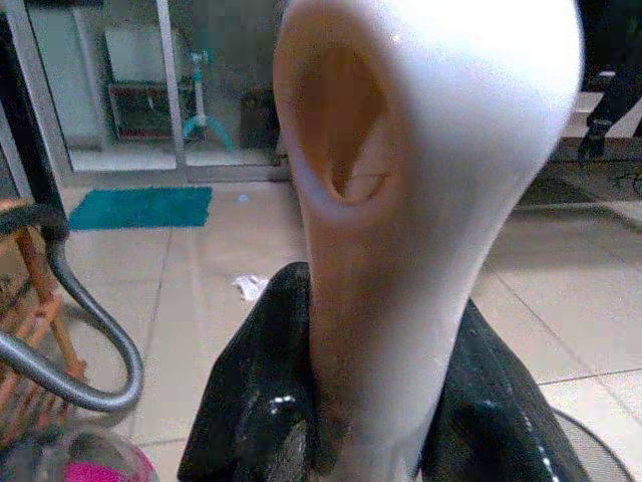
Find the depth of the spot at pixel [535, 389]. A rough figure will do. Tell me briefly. 6 centimetres, roughly.
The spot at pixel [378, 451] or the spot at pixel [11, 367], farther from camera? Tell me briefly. Looks like the spot at pixel [11, 367].
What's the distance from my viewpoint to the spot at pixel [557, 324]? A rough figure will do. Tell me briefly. Around 105 centimetres.
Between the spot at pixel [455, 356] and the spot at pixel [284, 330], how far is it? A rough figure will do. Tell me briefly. Estimated: 3 centimetres.
